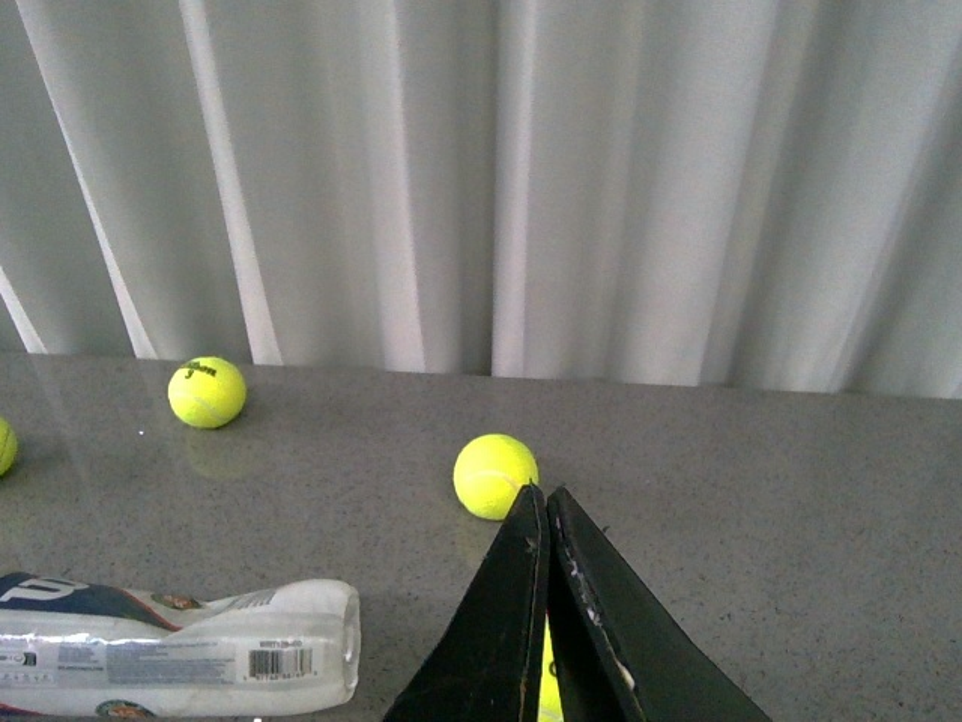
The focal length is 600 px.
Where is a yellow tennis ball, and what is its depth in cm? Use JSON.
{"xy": [205, 390], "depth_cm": 56.0}
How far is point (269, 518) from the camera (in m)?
0.488
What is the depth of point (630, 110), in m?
0.550
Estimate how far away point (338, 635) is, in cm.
31.4
